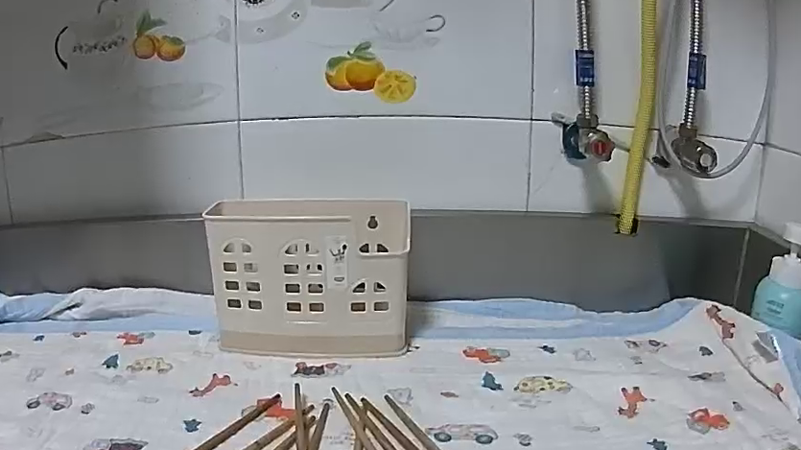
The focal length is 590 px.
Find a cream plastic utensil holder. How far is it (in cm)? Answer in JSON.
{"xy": [304, 275], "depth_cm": 55.4}
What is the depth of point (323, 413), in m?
0.49
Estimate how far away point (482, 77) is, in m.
0.61
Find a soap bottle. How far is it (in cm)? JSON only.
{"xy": [784, 301], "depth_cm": 50.8}
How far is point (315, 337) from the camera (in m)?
0.58
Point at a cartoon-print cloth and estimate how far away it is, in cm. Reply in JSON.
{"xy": [6, 414], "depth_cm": 47.7}
